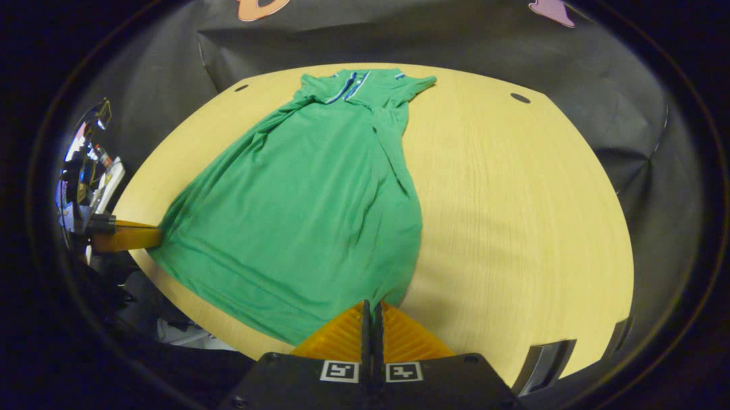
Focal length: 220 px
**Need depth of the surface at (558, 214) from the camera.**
7.2 inches

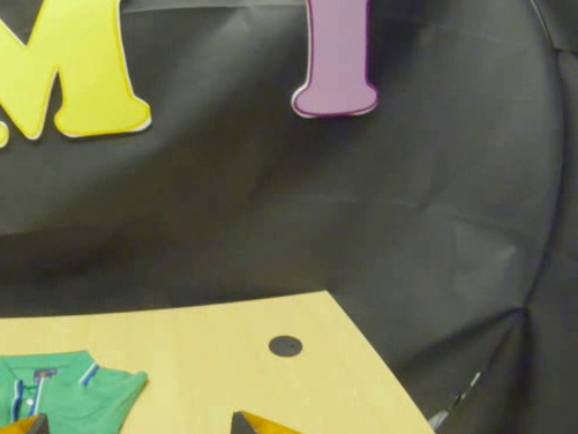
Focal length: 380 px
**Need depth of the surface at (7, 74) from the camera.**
15.7 inches

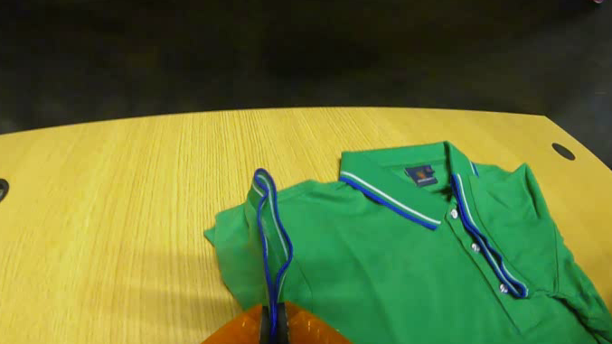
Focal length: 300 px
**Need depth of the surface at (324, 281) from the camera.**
6.6 inches

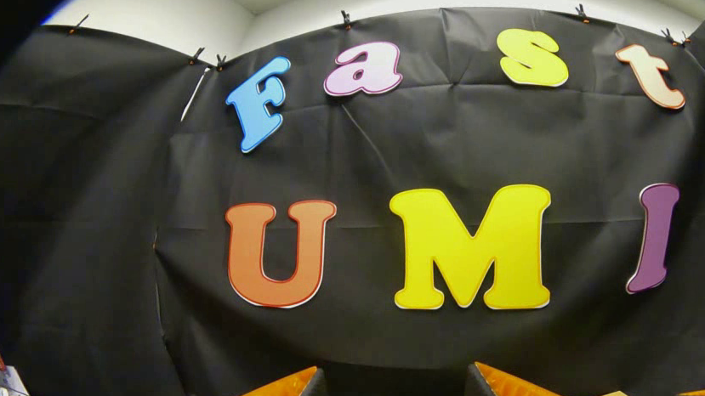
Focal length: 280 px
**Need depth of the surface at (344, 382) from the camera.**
17.6 inches

